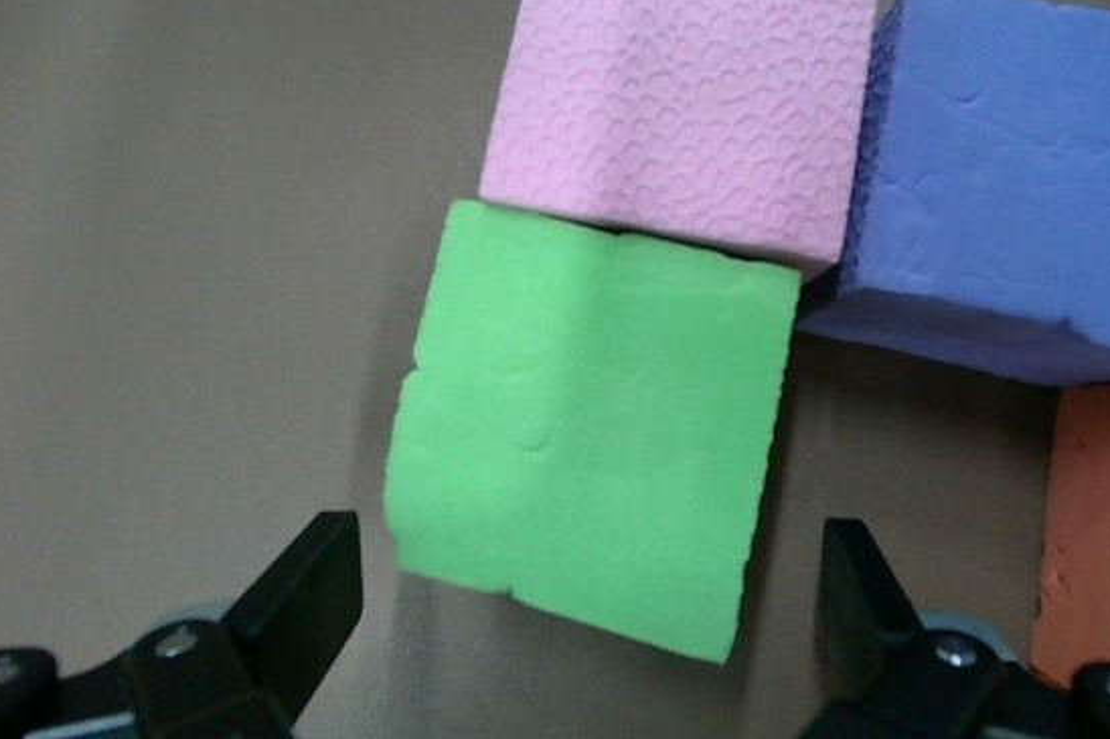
**If a printer prints this photo starting from its bottom edge, which of the green block located at x=584, y=426 or the pink block located at x=683, y=90 gets printed first?**
the green block

**If a loop walks image rows from top to bottom, which of the pink block located at x=683, y=90 or the green block located at x=584, y=426 does it hit last?**
the green block

